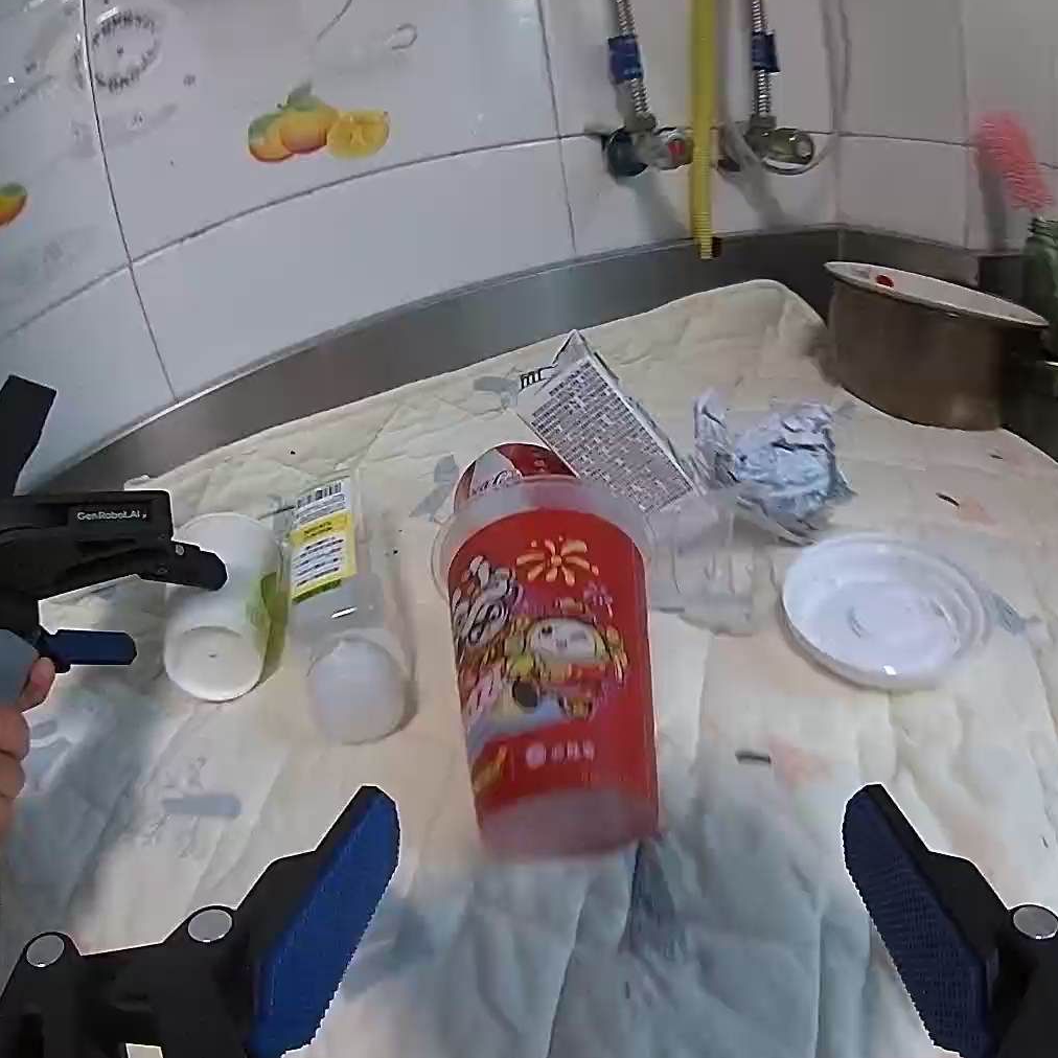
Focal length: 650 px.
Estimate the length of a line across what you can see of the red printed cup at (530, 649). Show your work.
Physical size ≈ 6.6 cm
Edges: (454, 653), (651, 645)
Apparent size = √((651 - 454)² + (653 - 645)²) = 197 px
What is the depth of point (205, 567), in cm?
25.3
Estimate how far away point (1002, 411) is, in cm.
40.8
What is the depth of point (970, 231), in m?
0.458
